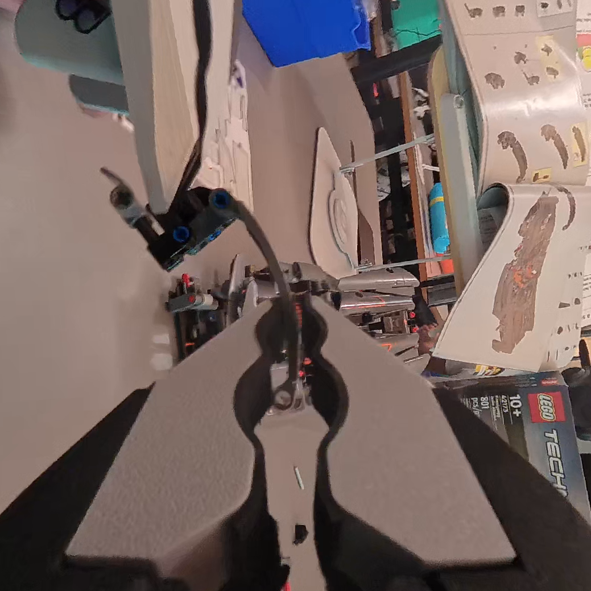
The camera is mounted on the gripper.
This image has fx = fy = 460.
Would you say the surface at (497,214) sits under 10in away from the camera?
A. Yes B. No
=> B. No
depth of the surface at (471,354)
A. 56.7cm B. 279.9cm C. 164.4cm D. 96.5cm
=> A. 56.7cm
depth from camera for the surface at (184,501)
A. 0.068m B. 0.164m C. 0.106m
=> A. 0.068m
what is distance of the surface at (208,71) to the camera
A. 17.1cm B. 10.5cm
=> A. 17.1cm
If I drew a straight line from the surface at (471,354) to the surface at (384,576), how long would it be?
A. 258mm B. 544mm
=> B. 544mm
